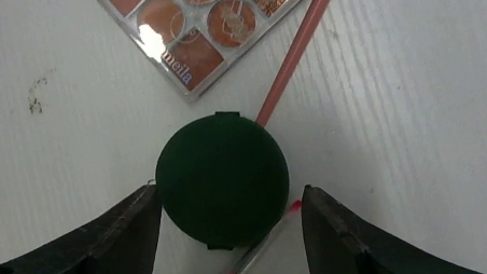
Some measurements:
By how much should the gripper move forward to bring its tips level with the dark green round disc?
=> 1.2 centimetres from the fingertips.
